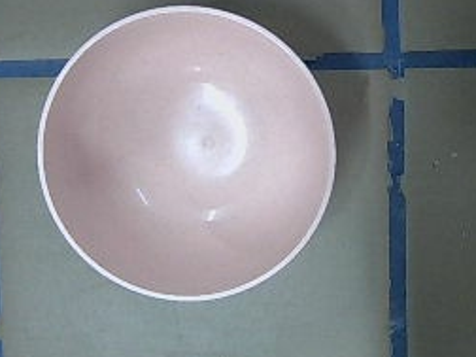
(1) Tell me the distance from the camera to the pink bowl.
Solution: ~49.8 cm
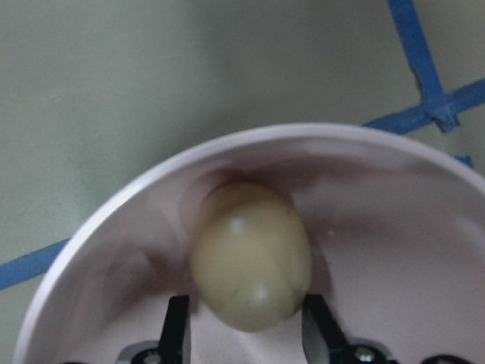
(2) Tell me the distance from the camera to the tan oval egg.
Solution: ~13.9 cm
